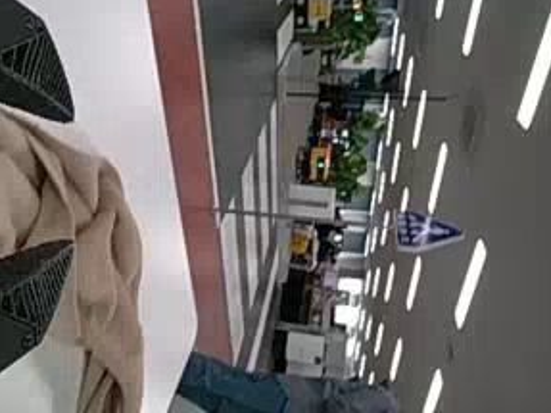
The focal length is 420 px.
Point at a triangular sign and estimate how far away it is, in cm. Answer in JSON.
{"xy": [427, 231], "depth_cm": 318.1}
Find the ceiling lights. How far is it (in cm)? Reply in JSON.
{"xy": [550, 47], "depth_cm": 335.0}
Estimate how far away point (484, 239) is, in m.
4.60
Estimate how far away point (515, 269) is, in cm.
379.8
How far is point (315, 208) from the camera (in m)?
7.80
